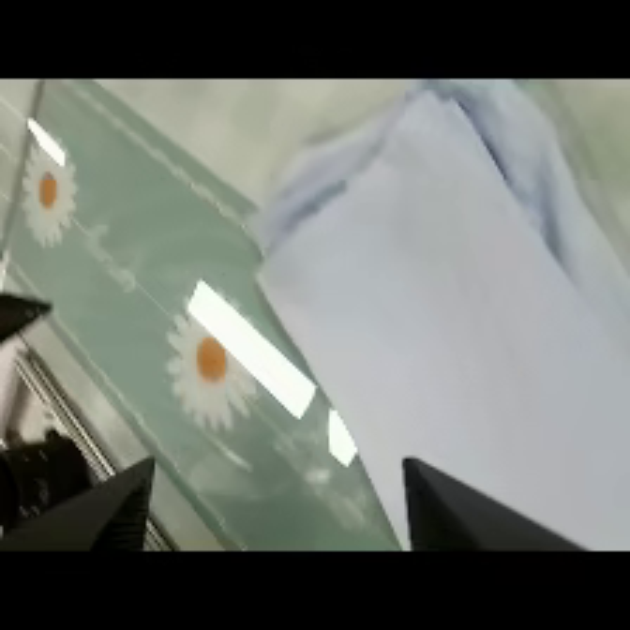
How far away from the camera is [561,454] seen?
322 mm

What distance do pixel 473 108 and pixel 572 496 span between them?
200 mm

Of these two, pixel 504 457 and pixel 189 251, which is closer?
pixel 504 457

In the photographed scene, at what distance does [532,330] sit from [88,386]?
0.471m

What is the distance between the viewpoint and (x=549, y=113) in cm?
29.6

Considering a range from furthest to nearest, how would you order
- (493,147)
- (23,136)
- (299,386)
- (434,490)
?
1. (23,136)
2. (299,386)
3. (493,147)
4. (434,490)

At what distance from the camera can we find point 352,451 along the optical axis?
0.418 metres

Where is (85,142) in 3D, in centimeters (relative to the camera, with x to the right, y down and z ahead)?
(-17.0, -18.9, 58.6)

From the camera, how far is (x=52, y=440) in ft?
2.148

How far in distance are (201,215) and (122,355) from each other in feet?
0.594

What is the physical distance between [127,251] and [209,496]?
22.3 centimetres

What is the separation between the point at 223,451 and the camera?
1.690 feet

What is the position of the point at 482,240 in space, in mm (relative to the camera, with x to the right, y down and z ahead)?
(105, -55, 325)

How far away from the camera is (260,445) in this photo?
48.2 centimetres

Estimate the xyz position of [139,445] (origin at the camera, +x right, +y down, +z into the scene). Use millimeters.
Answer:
(-126, 90, 604)

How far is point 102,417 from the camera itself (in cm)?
65.1

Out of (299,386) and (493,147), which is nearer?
(493,147)

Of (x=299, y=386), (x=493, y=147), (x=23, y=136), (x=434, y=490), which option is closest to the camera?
(x=434, y=490)

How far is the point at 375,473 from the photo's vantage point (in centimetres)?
40.4

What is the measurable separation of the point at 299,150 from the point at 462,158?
11.3 cm

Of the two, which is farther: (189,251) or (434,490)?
(189,251)

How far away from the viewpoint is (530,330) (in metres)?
0.318

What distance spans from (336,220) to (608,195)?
0.151m
